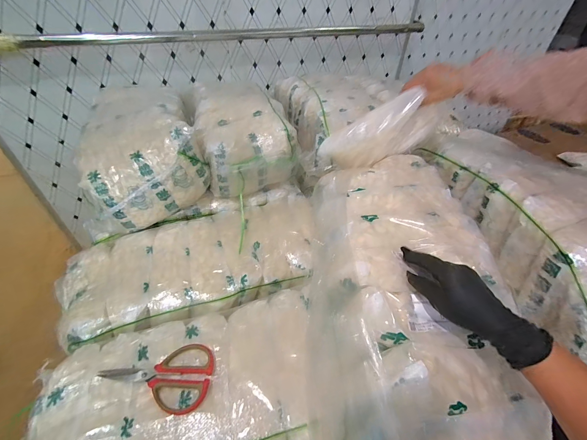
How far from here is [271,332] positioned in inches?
20.76

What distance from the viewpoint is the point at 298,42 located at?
1.262 metres

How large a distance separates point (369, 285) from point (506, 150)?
638 mm

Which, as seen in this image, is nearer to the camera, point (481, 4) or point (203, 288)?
point (203, 288)

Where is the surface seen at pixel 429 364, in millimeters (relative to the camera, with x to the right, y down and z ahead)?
(154, 165, 315)

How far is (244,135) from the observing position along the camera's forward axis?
0.759 m

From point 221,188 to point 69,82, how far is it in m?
0.798

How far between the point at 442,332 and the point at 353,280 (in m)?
0.124

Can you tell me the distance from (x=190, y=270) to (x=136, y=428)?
11.45 inches

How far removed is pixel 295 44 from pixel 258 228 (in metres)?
0.982

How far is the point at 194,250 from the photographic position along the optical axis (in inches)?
26.23

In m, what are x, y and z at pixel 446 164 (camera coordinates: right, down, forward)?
(0.399, -0.144, 0.725)

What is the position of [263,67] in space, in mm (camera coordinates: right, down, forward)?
(-140, -704, 1278)

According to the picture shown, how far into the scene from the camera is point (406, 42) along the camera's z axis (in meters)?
1.448

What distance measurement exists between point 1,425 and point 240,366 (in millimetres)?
1463

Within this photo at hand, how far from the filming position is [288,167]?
2.718 feet

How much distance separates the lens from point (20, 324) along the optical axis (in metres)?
1.372

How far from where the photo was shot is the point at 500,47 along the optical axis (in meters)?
1.979

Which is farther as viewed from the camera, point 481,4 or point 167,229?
point 481,4

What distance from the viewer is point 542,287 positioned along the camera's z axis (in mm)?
505

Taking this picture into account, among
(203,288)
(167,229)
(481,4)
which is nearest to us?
(203,288)

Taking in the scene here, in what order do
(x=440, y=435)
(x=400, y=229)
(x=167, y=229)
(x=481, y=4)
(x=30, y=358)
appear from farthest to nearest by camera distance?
(x=481, y=4)
(x=30, y=358)
(x=167, y=229)
(x=400, y=229)
(x=440, y=435)

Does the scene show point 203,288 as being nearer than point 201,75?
Yes
